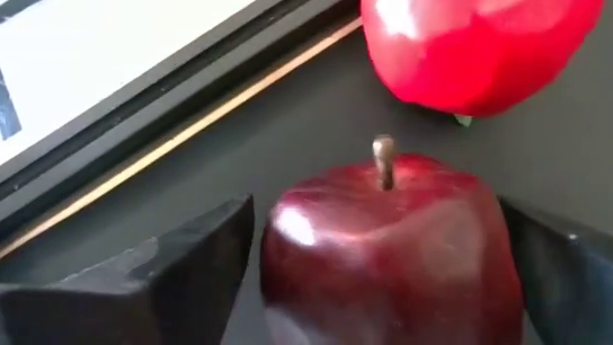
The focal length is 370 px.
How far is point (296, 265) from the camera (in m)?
0.08
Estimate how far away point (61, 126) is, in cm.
13.7
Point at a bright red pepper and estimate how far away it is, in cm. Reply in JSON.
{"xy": [481, 17], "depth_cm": 8.9}
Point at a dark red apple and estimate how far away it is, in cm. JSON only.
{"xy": [389, 244], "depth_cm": 7.5}
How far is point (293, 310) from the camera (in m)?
0.09
